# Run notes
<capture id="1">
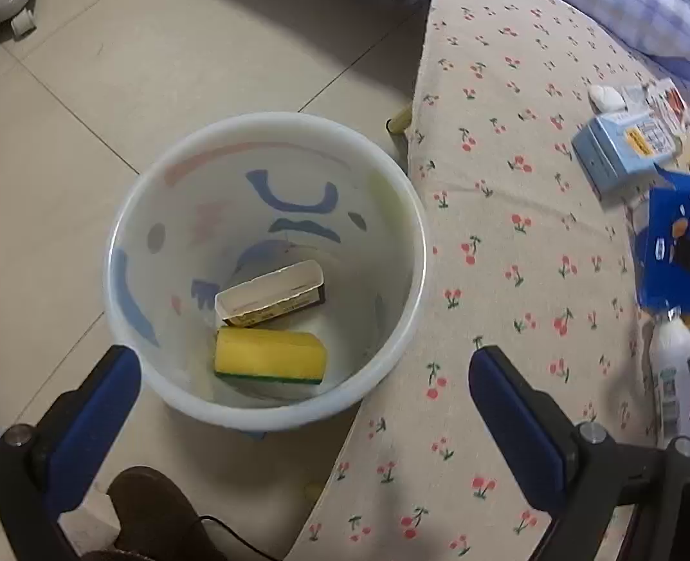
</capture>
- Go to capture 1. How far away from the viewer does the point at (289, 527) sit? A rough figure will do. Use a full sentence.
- The z-distance from the camera to the point at (289, 527) is 45 centimetres.
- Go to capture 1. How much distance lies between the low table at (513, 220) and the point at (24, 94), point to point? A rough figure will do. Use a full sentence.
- The distance separating the low table at (513, 220) and the point at (24, 94) is roughly 82 centimetres.
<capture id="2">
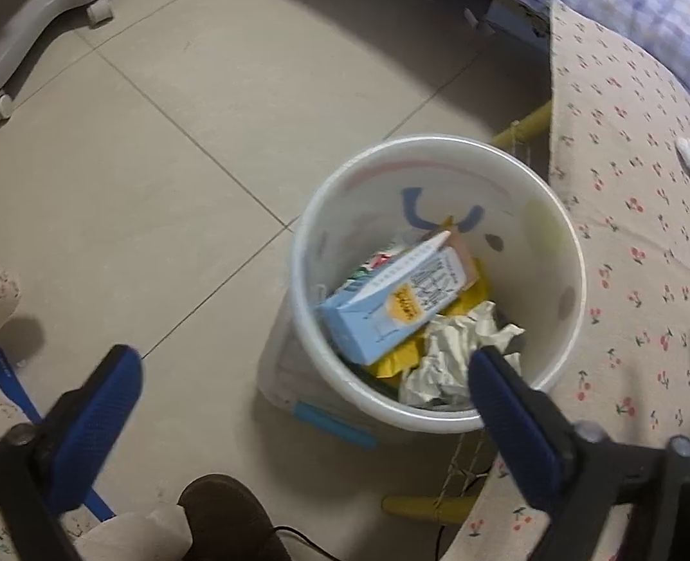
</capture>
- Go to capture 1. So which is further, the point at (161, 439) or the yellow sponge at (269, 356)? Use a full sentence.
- Given the point at (161, 439) and the yellow sponge at (269, 356), the farther one from the lens is the point at (161, 439).
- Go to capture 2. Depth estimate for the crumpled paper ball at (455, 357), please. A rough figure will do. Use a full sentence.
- The depth of the crumpled paper ball at (455, 357) is 26 centimetres.
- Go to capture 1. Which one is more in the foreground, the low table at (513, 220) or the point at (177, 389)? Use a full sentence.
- Between the low table at (513, 220) and the point at (177, 389), the one that comes first in depth is the point at (177, 389).
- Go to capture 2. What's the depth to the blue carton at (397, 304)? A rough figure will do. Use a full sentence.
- The camera sees the blue carton at (397, 304) at a depth of 27 centimetres.
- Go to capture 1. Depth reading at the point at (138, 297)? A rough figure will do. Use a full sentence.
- The depth of the point at (138, 297) is 22 centimetres.
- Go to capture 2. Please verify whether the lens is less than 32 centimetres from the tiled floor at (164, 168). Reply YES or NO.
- NO
